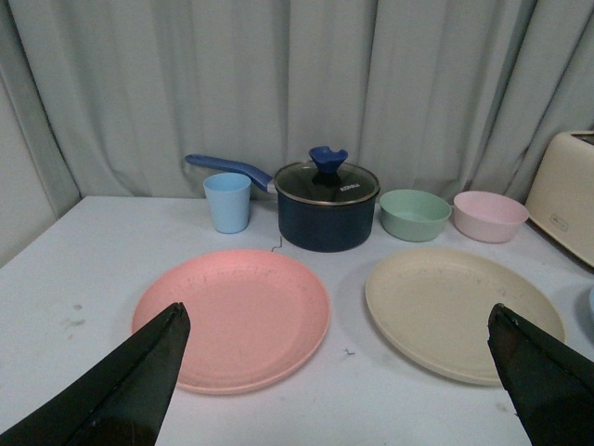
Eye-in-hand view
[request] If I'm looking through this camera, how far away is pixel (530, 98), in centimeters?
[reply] 59.4 cm, roughly.
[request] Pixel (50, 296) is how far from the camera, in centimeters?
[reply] Looks like 48.5 cm.
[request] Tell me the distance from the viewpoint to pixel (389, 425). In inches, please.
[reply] Depth: 13.5 in.
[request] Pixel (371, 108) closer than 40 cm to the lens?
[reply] no
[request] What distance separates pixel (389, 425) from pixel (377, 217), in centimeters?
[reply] Around 39.8 cm.
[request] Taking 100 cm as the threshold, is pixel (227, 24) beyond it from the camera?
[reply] no
